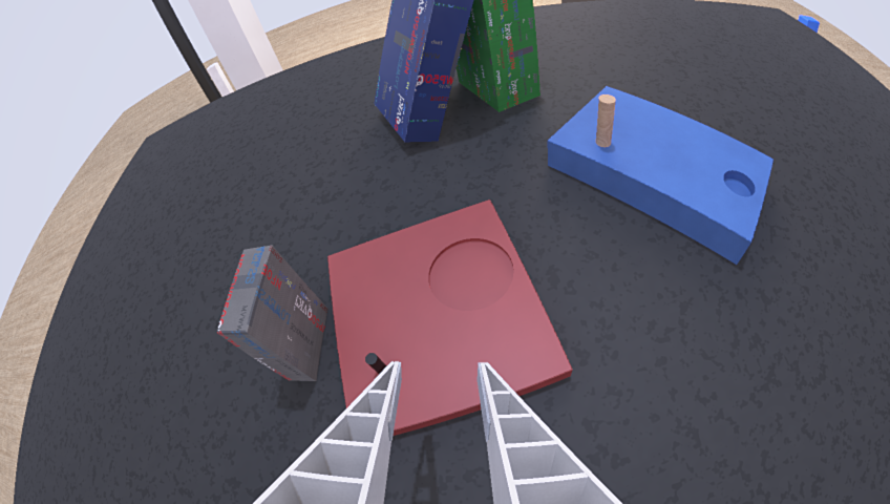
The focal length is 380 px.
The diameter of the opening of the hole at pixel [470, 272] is 5.5 cm.
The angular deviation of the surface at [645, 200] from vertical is 0 deg.
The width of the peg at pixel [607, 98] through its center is 1.2 cm.
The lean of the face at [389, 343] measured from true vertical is 90 deg.
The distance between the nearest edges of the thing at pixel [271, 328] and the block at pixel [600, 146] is 20.6 cm.
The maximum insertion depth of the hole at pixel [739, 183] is 0.9 cm.
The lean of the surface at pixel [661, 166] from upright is 90 deg.
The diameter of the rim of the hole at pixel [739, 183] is 2.8 cm.
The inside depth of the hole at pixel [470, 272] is 0.3 cm.
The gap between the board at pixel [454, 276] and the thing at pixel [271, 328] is 0.8 cm.
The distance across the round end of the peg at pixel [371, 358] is 0.7 cm.
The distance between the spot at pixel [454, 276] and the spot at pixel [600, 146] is 15.0 cm.
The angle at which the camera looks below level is 52 deg.
